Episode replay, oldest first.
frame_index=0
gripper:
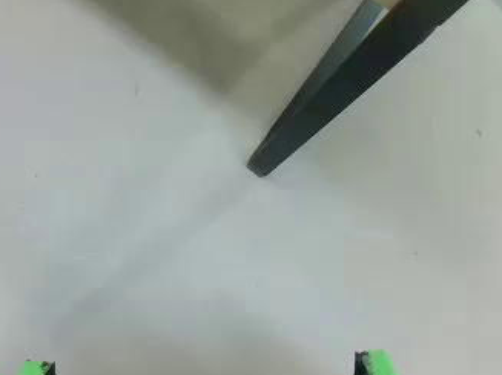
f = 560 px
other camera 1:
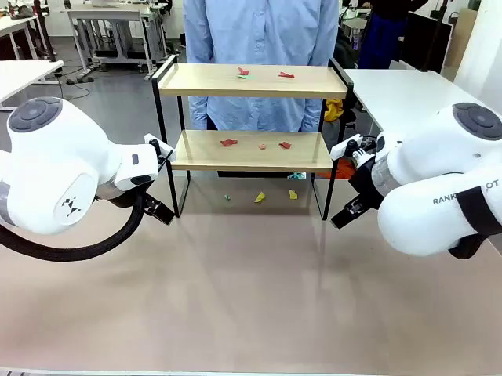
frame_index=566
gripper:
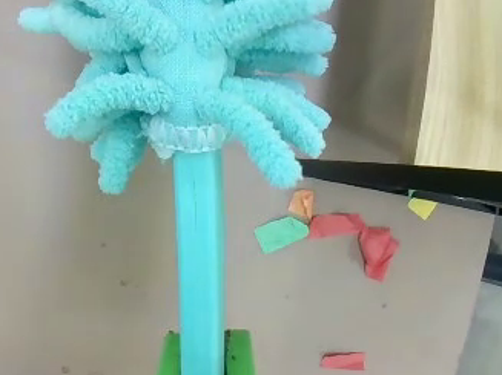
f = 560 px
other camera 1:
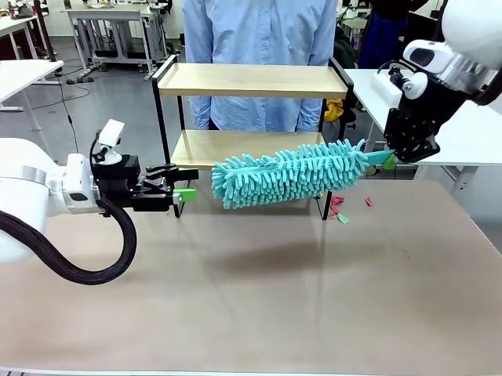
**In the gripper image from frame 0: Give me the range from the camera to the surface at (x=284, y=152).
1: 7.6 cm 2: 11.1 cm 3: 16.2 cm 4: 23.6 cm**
4: 23.6 cm

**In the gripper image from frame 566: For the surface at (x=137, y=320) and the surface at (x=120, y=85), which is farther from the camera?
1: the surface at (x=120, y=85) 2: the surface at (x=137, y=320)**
2: the surface at (x=137, y=320)

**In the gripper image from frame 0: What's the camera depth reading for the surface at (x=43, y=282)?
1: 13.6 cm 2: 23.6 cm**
2: 23.6 cm

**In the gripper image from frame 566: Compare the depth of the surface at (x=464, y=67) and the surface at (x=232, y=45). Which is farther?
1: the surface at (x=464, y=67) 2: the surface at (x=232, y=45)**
1: the surface at (x=464, y=67)

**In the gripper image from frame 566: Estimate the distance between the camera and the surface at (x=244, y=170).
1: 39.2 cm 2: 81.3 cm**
1: 39.2 cm

